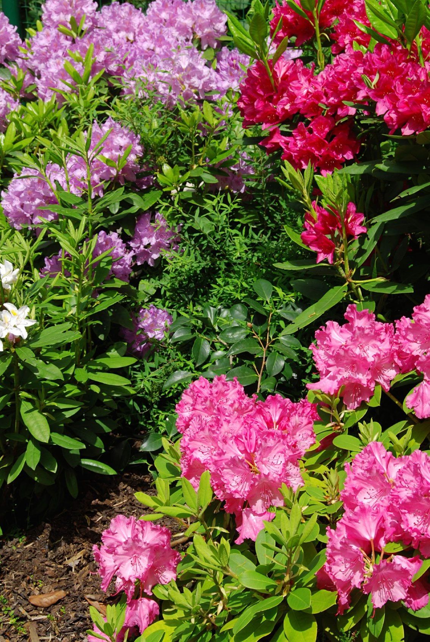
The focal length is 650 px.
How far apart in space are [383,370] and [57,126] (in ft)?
7.32

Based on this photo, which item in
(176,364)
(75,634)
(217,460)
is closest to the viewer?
(217,460)

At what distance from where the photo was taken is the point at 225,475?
157 cm

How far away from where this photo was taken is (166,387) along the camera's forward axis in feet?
8.03

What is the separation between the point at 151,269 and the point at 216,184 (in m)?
0.49

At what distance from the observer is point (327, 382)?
176 cm

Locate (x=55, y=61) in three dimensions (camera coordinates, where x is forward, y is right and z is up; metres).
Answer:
(3.34, -0.83, 1.34)

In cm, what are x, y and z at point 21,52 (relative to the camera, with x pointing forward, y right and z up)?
(383, -115, 159)

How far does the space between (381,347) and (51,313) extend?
1.19 m

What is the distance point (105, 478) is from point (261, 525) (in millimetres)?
1199

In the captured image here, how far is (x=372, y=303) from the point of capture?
2035 mm

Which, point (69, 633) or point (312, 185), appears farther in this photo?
point (312, 185)

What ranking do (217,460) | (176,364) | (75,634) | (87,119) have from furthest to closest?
(87,119) > (176,364) > (75,634) > (217,460)

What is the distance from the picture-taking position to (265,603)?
4.69ft

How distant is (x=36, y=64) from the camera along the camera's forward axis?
3.70 meters

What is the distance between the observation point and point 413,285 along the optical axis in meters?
2.40

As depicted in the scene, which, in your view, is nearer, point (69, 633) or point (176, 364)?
point (69, 633)

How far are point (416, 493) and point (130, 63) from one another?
2793mm

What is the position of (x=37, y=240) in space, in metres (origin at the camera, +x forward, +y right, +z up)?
(2.26, -0.62, 0.28)

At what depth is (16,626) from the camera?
6.70ft

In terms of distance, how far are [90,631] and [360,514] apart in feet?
2.52

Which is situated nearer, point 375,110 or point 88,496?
point 375,110

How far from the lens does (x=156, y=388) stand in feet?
8.37
